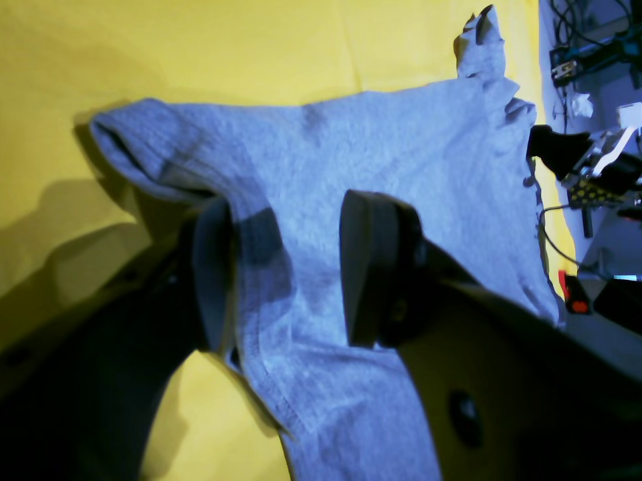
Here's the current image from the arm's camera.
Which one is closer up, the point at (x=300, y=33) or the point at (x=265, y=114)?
The point at (x=265, y=114).
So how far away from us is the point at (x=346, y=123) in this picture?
217 millimeters.
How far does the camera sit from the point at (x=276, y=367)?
157 millimeters.
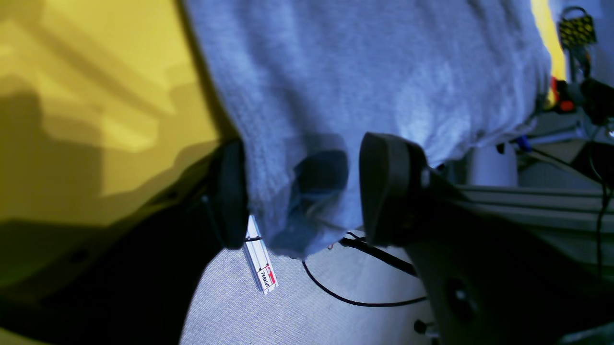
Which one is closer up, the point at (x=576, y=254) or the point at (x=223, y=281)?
The point at (x=576, y=254).
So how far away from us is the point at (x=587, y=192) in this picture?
232 millimeters.
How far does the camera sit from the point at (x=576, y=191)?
238 millimeters.
